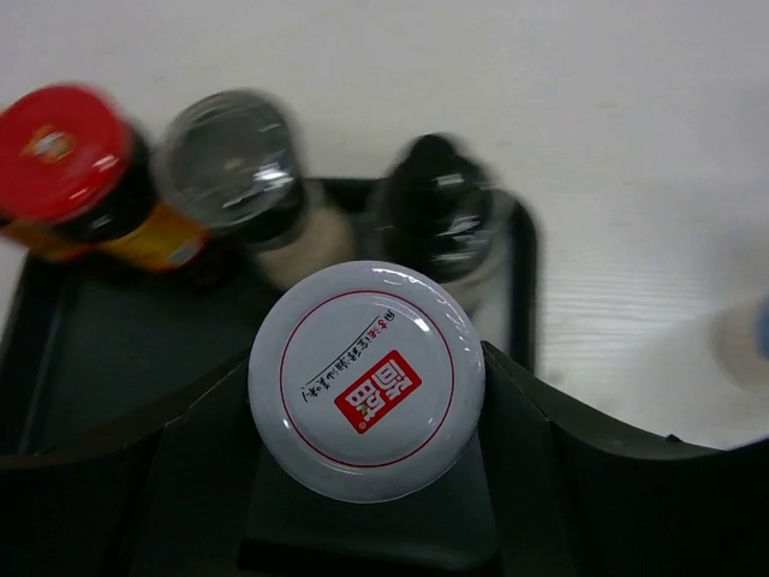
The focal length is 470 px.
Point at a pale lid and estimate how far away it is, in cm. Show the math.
Position in the image: (367, 367)
Edges: (366, 261), (366, 501)
Size in the image = 501 − 261 = 240 px
Actual size ≈ 6.1 cm
Depth = focal length × actual size ÷ size in the image = 470 × 6.1 ÷ 240 = 11.9 cm
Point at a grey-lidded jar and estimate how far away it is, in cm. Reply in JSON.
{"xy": [225, 165], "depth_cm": 19.3}
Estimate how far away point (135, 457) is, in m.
0.069
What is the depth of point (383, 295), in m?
0.126
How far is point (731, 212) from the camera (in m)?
0.296
